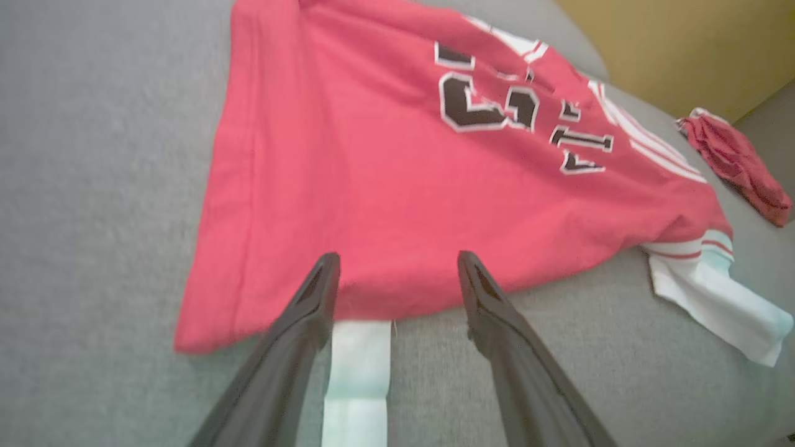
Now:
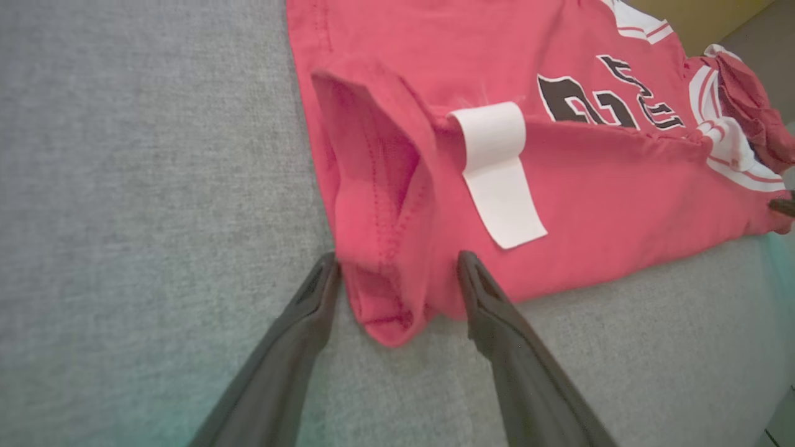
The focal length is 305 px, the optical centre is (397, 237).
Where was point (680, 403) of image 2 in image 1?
[601, 308]
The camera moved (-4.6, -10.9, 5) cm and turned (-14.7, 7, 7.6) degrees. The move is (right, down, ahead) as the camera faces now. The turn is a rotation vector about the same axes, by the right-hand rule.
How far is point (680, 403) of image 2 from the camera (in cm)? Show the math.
In image 1: (601, 308)
Lens distortion: too large to triangulate
Estimated depth ~ 15.2 cm
